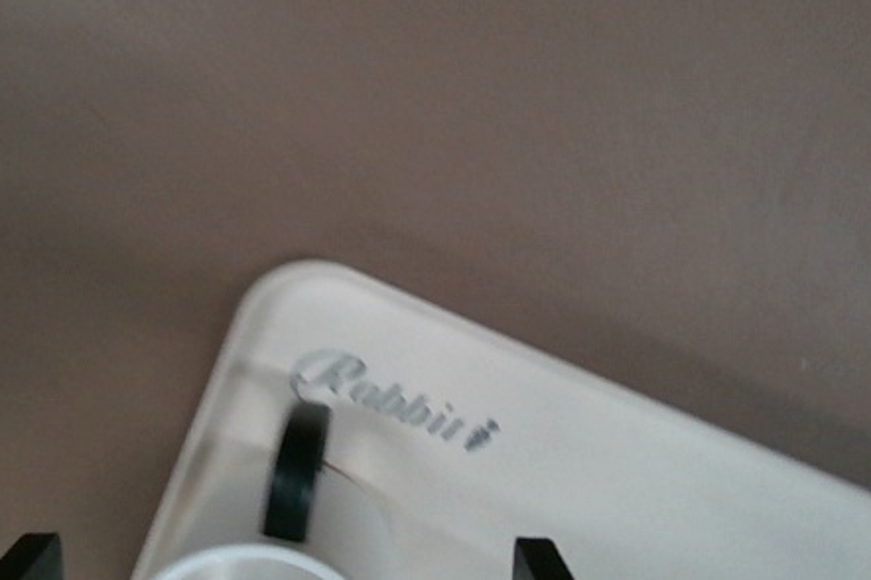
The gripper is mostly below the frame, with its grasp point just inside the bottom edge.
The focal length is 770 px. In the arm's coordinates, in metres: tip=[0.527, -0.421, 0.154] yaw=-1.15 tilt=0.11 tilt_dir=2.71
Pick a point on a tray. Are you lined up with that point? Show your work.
Tray: at (698, 537)
Going straight down, the gripper lands at: (340, 378)
Gap right in the picture ≈ 0.149 m
Gap up in the picture ≈ -0.069 m
Picture right, in the arm's axes = (cos(yaw), sin(yaw)) = (cos(-1.15), sin(-1.15)) = (0.408, -0.913)
Picture up, in the arm's axes = (-sin(yaw), cos(yaw)) = (0.913, 0.408)
Move = gap right × picture right + gap up × picture up = 0.149 × (0.408, -0.913) + (-0.069) × (0.913, 0.408) = (-0.002, -0.164) m
Target = tip + move = (0.527, -0.421) + (-0.002, -0.164) = (0.525, -0.585) m
Distance to move = √((-0.002)² + (-0.164)²) = 0.164 m
Lined up (within 0.02 m)? 0.164 ≥ 0.02, so no
